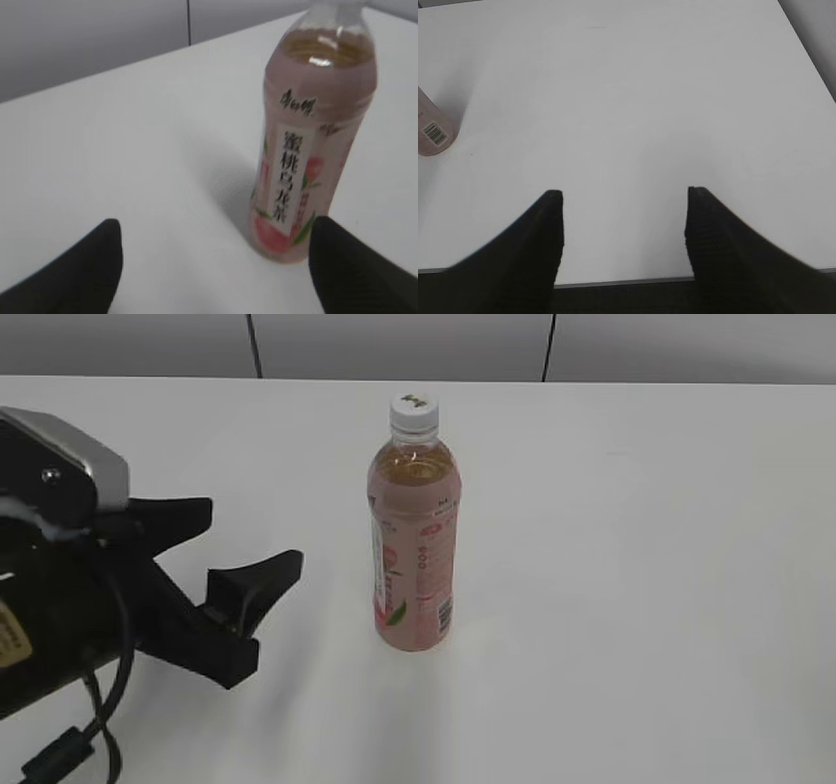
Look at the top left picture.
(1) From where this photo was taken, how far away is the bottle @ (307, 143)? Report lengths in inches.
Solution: 7.4 inches
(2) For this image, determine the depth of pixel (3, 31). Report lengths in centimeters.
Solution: 46.7 centimeters
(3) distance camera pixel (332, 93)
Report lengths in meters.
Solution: 0.165 meters
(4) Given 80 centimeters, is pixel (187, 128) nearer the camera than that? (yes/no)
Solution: yes
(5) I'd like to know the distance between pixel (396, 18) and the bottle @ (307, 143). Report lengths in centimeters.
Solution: 63.2 centimeters
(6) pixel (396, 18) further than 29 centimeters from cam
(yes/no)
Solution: yes
